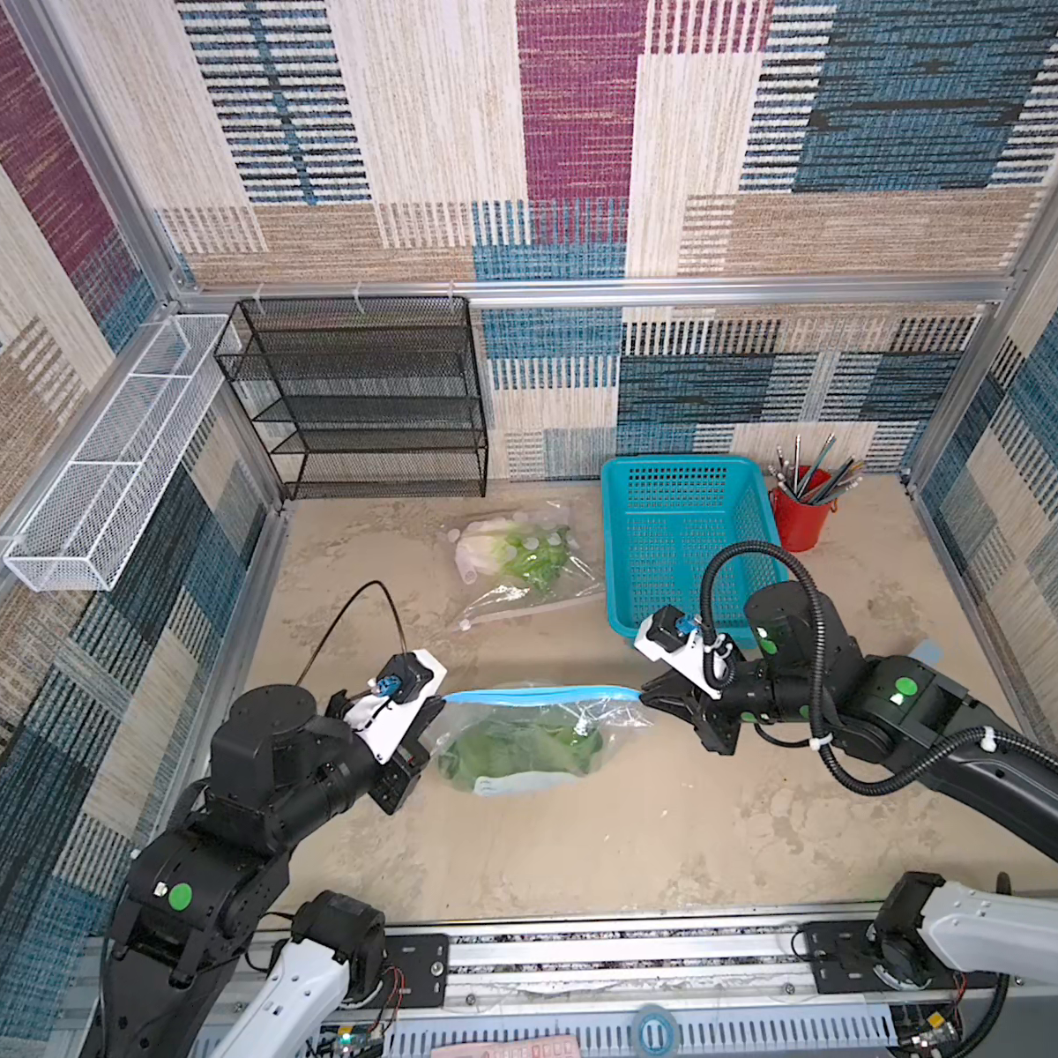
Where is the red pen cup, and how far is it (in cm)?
(803, 519), 109.4 cm
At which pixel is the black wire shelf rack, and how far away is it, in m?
(393, 381), 1.100 m
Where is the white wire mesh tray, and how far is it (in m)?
(88, 528), 0.718 m
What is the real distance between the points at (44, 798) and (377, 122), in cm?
84.7
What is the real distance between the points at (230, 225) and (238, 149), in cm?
10.4
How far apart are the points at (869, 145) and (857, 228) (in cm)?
10.5
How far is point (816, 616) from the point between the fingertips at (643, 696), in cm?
23.7
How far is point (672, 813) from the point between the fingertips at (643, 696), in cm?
24.6
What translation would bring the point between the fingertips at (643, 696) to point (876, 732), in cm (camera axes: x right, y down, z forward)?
15.4, -1.8, -20.0
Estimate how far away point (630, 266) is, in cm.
95.2
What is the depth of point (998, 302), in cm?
97.2
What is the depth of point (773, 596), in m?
0.567
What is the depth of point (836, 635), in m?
0.539
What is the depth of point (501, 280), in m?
0.955
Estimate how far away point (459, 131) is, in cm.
80.1
